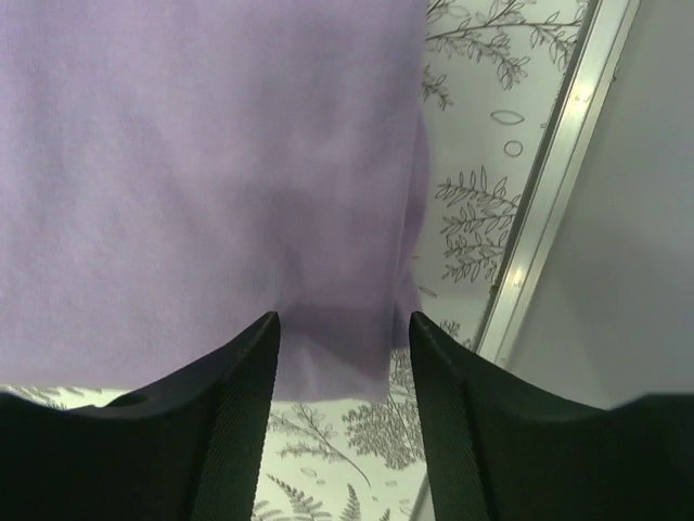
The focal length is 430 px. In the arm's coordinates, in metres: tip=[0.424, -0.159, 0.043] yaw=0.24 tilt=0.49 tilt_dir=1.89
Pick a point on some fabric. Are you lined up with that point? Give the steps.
Fabric: at (215, 162)
Where the gripper would land: (343, 314)
Error right in the image ≈ -0.041 m
Error up in the image ≈ 0.053 m
Image right, in the arm's axes = (cos(yaw), sin(yaw)) = (cos(0.24), sin(0.24)) = (0.971, 0.238)
Image up, in the arm's axes = (-sin(yaw), cos(yaw)) = (-0.238, 0.971)
Move = error right · image right + error up · image up = -0.041 · (0.971, 0.238) + 0.053 · (-0.238, 0.971) = (-0.052, 0.042) m
New position = tip + move = (0.424, -0.159) + (-0.052, 0.042) = (0.372, -0.117) m
Length of the move = √((-0.052)² + 0.042²) = 0.067 m
Lined up (within 0.02 m)? 0.067 ≥ 0.02, so no
